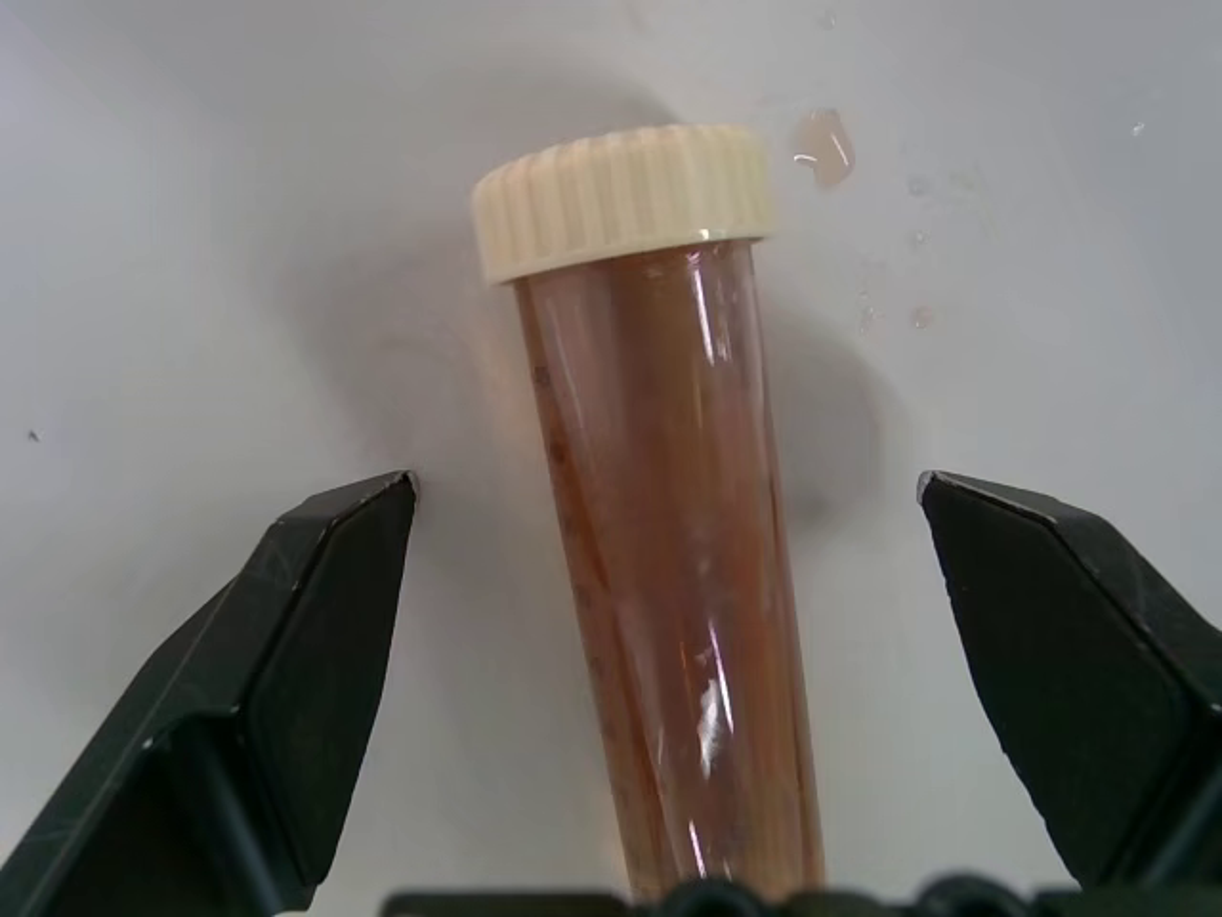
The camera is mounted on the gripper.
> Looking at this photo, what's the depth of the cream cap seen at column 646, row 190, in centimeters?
7.6 centimeters
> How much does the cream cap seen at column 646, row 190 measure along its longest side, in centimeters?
3.2 centimeters
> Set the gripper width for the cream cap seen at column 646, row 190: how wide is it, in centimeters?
1.2 centimeters
